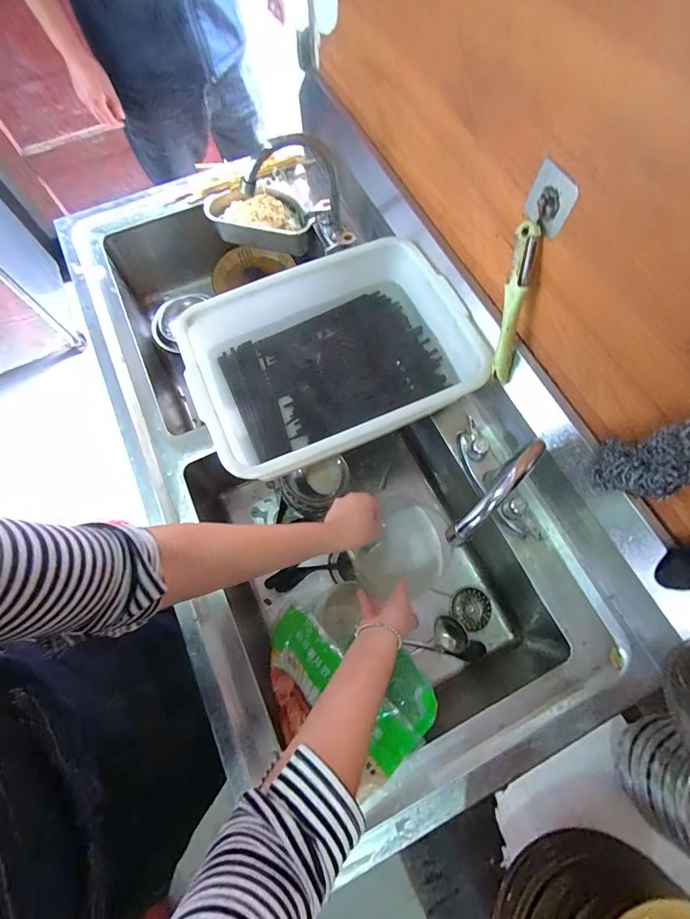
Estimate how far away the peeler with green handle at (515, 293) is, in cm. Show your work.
Edges: (532, 220), (496, 379)
Physical span ≈ 20.6 cm
Span in pixels = √((532 − 496)² + (379 − 220)²) = 163 px
Focal length ≈ 390 px
Distance from the camera = focal length × physical span ÷ span in pixels = 390 × 20.6 ÷ 163 = 49.3 cm
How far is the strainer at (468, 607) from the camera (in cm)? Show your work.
Edges: (471, 586), (471, 632)
Physical span ≈ 8.3 cm
Span in pixels = 632 − 586 = 46 px
Distance from the camera = focal length × physical span ÷ span in pixels = 390 × 8.3 ÷ 46 = 70.4 cm
